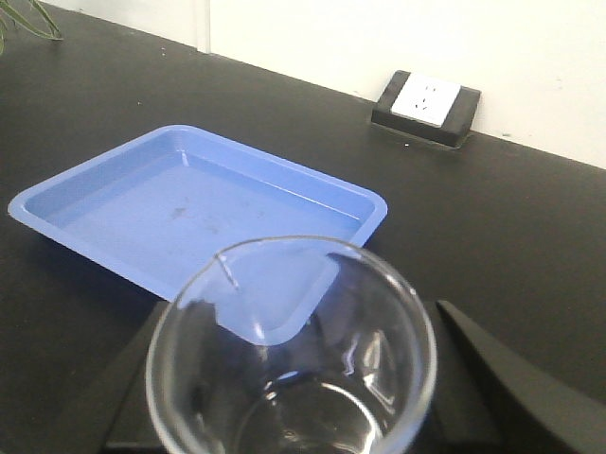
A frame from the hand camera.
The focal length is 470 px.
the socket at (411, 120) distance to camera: 75.7 cm
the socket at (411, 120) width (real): 15.1 cm
